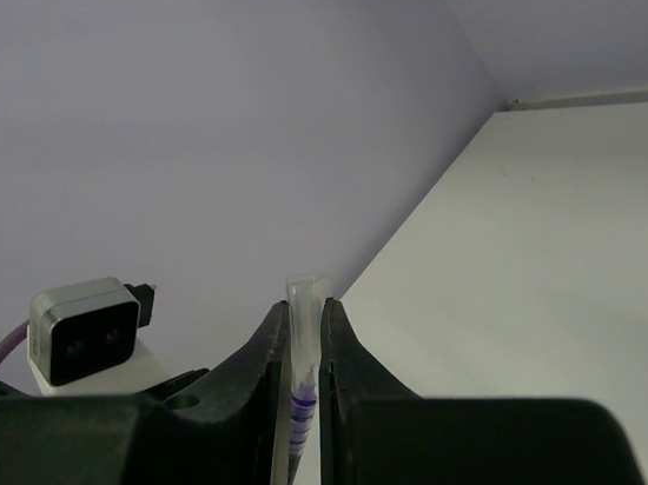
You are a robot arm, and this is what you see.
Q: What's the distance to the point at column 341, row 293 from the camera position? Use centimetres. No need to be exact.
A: 76 centimetres
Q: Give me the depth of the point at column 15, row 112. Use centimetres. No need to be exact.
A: 53 centimetres
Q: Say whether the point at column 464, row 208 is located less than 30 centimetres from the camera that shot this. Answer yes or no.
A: No
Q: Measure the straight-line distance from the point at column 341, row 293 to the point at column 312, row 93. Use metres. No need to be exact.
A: 0.31 metres
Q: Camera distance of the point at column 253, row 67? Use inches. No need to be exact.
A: 25 inches
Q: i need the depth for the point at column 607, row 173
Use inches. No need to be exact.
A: 21 inches
